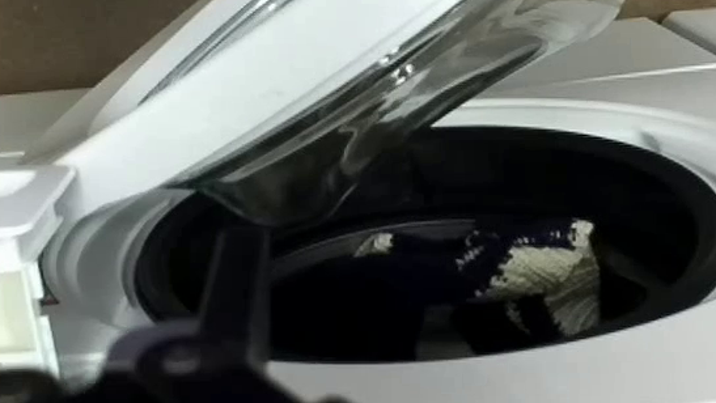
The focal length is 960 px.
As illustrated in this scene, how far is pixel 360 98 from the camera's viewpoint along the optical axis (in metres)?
0.479

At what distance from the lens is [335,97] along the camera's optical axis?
1.505 feet

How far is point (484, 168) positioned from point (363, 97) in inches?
16.71

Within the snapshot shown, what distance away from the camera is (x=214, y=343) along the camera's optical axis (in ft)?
0.406

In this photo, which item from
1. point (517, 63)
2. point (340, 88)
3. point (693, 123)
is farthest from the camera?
point (693, 123)

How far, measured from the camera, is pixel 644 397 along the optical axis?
45.0 centimetres

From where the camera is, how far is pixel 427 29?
0.458 m

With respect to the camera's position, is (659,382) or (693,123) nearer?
(659,382)

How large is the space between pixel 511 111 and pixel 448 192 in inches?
3.78

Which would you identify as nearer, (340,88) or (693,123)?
(340,88)

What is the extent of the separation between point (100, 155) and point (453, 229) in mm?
477

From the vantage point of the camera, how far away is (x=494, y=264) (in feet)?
2.823

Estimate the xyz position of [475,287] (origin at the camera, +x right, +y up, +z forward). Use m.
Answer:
(0.105, -0.076, 0.858)

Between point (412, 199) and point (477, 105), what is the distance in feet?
0.355

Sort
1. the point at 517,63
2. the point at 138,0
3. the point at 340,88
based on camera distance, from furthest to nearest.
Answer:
the point at 138,0 → the point at 517,63 → the point at 340,88

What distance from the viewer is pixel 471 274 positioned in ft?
2.839

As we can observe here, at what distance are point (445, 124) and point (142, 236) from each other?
0.315m

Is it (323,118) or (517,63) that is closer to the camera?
(323,118)

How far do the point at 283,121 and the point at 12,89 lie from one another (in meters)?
0.847

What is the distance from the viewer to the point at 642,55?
1030mm

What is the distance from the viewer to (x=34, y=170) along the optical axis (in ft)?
1.586

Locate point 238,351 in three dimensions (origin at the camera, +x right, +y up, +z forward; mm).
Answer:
(-15, -19, 125)

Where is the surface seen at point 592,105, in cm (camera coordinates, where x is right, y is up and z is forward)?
(21.4, 8.8, 87.7)
